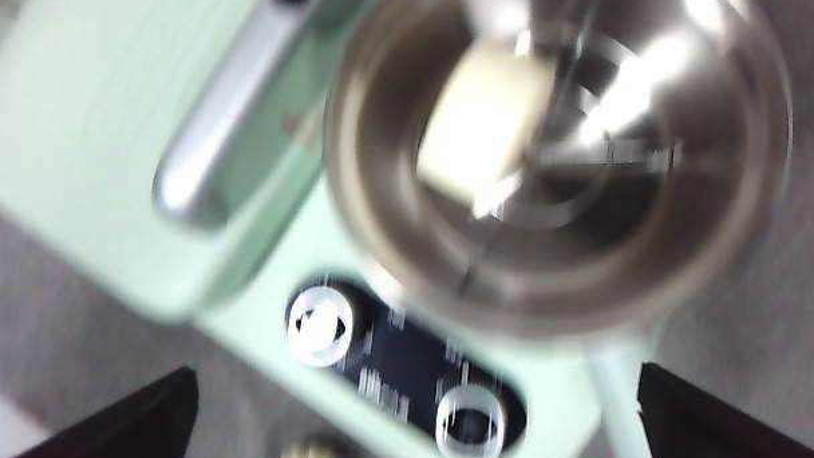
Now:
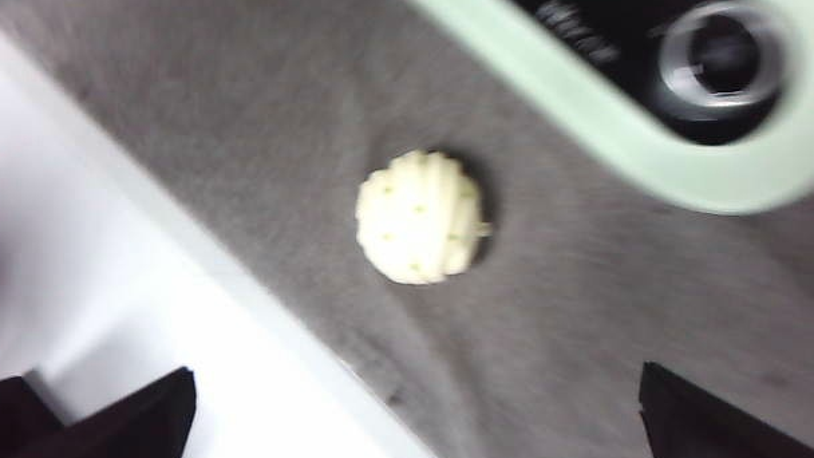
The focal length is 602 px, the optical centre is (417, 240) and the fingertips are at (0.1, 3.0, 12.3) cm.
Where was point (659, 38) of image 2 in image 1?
[436, 405]
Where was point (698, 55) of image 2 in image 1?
[453, 424]
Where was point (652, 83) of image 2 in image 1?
[436, 430]
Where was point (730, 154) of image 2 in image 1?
out of view
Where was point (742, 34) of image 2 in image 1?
[478, 411]
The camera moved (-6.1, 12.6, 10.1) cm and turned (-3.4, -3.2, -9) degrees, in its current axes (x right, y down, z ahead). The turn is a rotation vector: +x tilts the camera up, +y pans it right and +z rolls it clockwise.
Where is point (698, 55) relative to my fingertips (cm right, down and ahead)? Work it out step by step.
Same point in image 1: (453, 424)
Lens distortion: small
Without the rotation = (453, 424) rotated by (3.4, 3.2, 9) degrees = (460, 392)
Parallax in y = 392 − 55 = 337 px
Pixels from centre = 392 − 240 = 152 px
Depth = (focal length × move down − pixels from centre × move ahead) / parallax = (602 × 12.6 − 152 × 10.1) / 337 = (7585.2 − 1535.2) / 337 = 6050 / 337 = 18.0 cm
Right of the camera = (x − centre x) × depth / focal length = (698 − 417) × 18.0 / 602 = 8.4 cm
Down from the camera = (y − centre y) × depth / focal length = (55 − 240) × 18.0 / 602 = -5.5 cm
From the fingertips = (right, down, depth) − fingertips = (8.4, -5.5, 18.0) − (0.1, 3.0, 12.3) = (8.3, -8.5, 5.7) cm
Between the fingers? no
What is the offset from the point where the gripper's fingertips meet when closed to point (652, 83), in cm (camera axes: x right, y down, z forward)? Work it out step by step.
Same point in image 1: (436, 430)
Lens distortion: small
Without the rotation = (436, 430) rotated by (3.4, 3.2, 9) degrees = (442, 395)
Parallax in y = 395 − 83 = 312 px
Pixels from centre = 395 − 240 = 155 px
Depth = (focal length × move down − pixels from centre × move ahead) / parallax = (602 × 12.6 − 155 × 10.1) / 312 = (7585.2 − 1565.5) / 312 = 6019.7 / 312 = 19.3 cm
Right of the camera = (x − centre x) × depth / focal length = (652 − 417) × 19.3 / 602 = 7.5 cm
Down from the camera = (y − centre y) × depth / focal length = (83 − 240) × 19.3 / 602 = -5.0 cm
From the fingertips = (right, down, depth) − fingertips = (7.5, -5.0, 19.3) − (0.1, 3.0, 12.3) = (7.4, -8.0, 7.0) cm
Between the fingers? no
